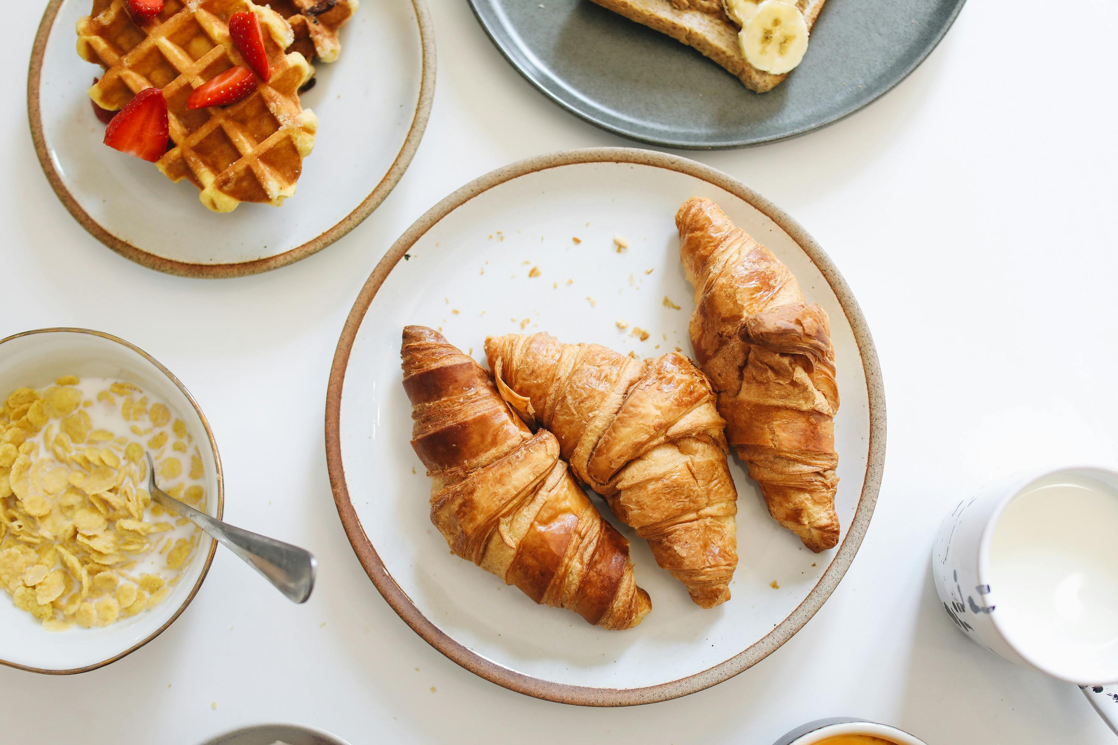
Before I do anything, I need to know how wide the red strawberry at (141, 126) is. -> Approx. 27 mm.
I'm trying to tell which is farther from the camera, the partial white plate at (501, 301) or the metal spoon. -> The partial white plate.
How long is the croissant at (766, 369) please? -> Approx. 170 mm.
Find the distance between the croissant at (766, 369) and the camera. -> Approx. 370 mm.
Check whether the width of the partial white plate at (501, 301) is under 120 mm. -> Nope.
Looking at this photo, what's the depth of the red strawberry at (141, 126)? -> Approx. 403 mm.
